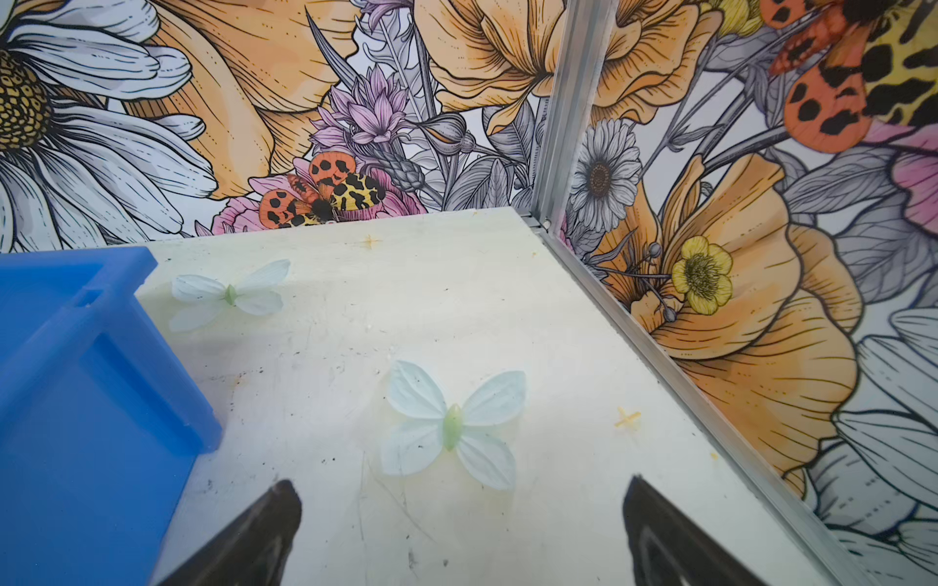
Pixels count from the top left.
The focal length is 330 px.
Question: How far must you still advance to be level with the blue bin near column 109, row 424? (Unit: m)
Answer: ~0.043 m

Question: I need to center on the blue bin. Shift left or right?
Answer: left

